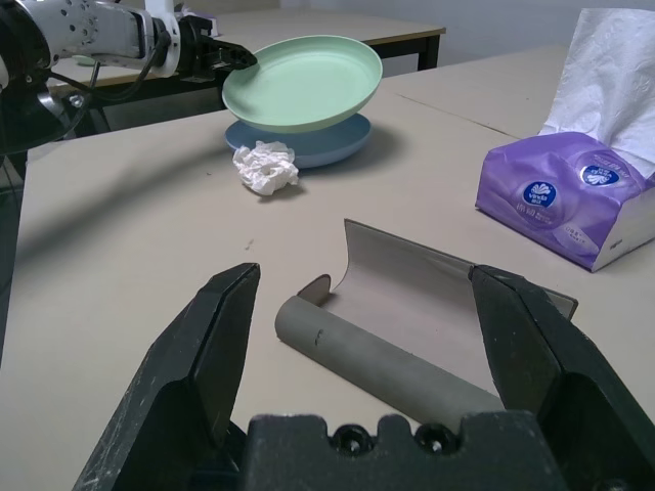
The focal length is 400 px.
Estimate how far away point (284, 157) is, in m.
0.42
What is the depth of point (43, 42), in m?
0.33
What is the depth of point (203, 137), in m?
0.58
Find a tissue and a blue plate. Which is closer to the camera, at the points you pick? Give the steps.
Tissue: pixel (267, 169), depth ≈ 41.6 cm
Blue plate: pixel (329, 145), depth ≈ 49.7 cm
Comparison: 41.6 < 49.7
Closer to the camera: tissue
